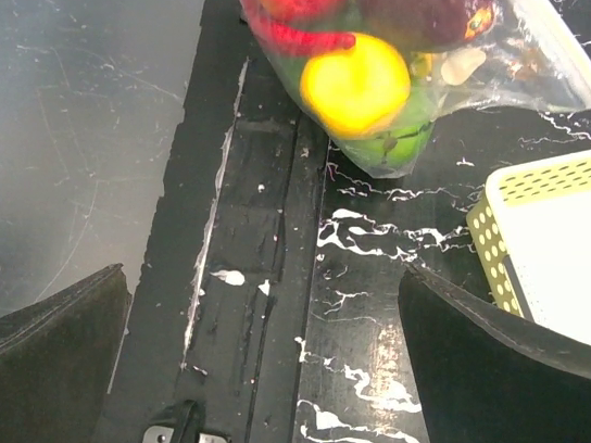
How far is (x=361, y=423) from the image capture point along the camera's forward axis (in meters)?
0.382

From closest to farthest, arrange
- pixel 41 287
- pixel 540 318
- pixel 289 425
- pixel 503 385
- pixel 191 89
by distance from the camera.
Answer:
1. pixel 503 385
2. pixel 540 318
3. pixel 289 425
4. pixel 41 287
5. pixel 191 89

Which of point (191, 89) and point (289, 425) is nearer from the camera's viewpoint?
point (289, 425)

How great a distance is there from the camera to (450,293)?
0.396ft

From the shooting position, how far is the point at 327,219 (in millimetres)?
439

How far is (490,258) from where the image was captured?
1.320ft

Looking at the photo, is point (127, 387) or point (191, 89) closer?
point (127, 387)

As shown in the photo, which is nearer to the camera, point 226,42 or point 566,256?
point 566,256

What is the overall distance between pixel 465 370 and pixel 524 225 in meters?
0.379

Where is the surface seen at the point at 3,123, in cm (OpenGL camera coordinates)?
(-30.2, 10.1, -46.5)

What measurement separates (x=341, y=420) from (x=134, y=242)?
0.237 metres

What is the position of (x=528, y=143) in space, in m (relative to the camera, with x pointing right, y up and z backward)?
(0.226, 0.076, -0.470)

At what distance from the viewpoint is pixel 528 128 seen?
1.560ft

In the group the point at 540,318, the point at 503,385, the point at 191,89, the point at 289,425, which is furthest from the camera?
the point at 191,89

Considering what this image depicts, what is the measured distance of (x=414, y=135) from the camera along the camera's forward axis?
1.114 ft

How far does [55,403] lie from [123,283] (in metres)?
0.048

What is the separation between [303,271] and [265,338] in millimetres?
67

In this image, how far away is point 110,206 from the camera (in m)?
0.437

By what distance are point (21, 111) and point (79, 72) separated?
2.87 inches

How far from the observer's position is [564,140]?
47.2 cm

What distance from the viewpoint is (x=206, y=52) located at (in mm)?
497

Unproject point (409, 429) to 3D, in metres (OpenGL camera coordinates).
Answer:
(0.090, -0.166, -0.382)

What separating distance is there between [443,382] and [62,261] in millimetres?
393
